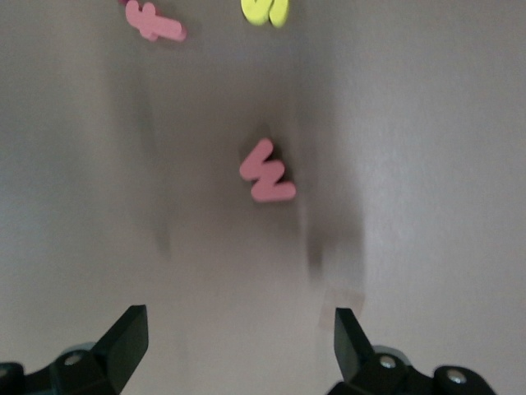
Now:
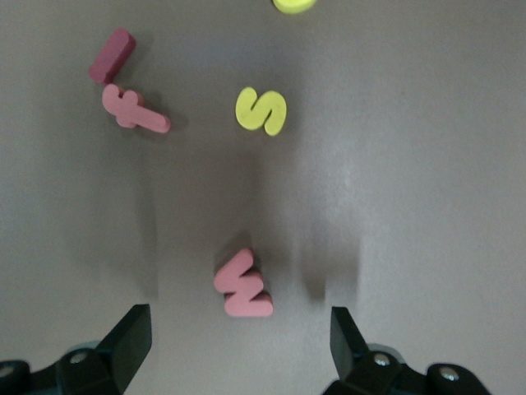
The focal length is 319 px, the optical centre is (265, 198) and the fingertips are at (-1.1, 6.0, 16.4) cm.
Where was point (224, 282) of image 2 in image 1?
[249, 170]
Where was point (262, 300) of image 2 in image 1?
[285, 183]
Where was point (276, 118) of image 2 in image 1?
[279, 6]
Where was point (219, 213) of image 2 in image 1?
[239, 109]
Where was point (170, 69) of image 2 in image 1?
out of view
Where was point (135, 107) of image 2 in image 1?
[154, 17]
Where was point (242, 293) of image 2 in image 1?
[266, 178]
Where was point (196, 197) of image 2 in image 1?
[217, 96]
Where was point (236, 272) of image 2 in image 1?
[259, 159]
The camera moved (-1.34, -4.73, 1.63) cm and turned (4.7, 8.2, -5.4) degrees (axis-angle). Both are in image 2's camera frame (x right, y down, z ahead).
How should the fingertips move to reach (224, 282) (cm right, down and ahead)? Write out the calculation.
In image 1: (249, 170)
Lens distortion: small
Without the rotation = (249, 170) rotated by (-4.7, -8.2, 5.4) degrees = (204, 192)
Shift in y = 192 - 282 = -90 px
Pixels from centre = 192 - 198 = -6 px
Depth = (focal length * move down - pixels from centre * move ahead) / shift = (319 * (-4.73) - (-6) * 1.63) / (-90) = (-1508.87 - (-9.78)) / (-90) = -1499.09 / (-90) = 16.7 cm
Right of the camera = (x - centre x) * depth / focal length = (224 - 265) * 16.7 / 319 = -2.1 cm
Down from the camera = (y - centre y) * depth / focal length = (282 - 198) * 16.7 / 319 = 4.4 cm
Offset = (right, down, depth) - fingertips = (-2.1, 4.4, 16.7) - (-1.1, 6.0, 16.4) = (-1.0, -1.6, 0.3) cm
Would closing now pinch that exact spot? maybe
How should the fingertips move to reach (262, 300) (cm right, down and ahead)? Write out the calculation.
In image 1: (285, 183)
Lens distortion: small
Without the rotation = (285, 183) rotated by (-4.7, -8.2, 5.4) degrees = (239, 209)
Shift in y = 209 - 300 = -91 px
Pixels from centre = 209 - 198 = 11 px
Depth = (focal length * move down - pixels from centre * move ahead) / shift = (319 * (-4.73) - 11 * 1.63) / (-91) = (-1508.87 - 17.93) / (-91) = -1526.8 / (-91) = 16.8 cm
Right of the camera = (x - centre x) * depth / focal length = (262 - 265) * 16.8 / 319 = -0.2 cm
Down from the camera = (y - centre y) * depth / focal length = (300 - 198) * 16.8 / 319 = 5.4 cm
Offset = (right, down, depth) - fingertips = (-0.2, 5.4, 16.8) - (-1.1, 6.0, 16.4) = (0.9, -0.6, 0.4) cm
Would closing now pinch that exact spot? yes
